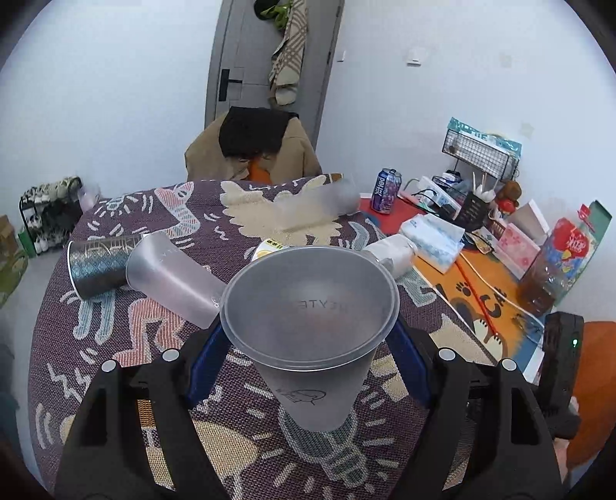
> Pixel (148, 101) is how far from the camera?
107.6 centimetres
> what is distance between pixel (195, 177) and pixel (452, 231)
98.8 centimetres
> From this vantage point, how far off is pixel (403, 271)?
36.9 centimetres
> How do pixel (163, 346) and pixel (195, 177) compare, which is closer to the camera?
pixel (163, 346)
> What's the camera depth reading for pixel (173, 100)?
116.4 centimetres
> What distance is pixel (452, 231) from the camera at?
42.1 centimetres
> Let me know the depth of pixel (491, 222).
59.9 centimetres
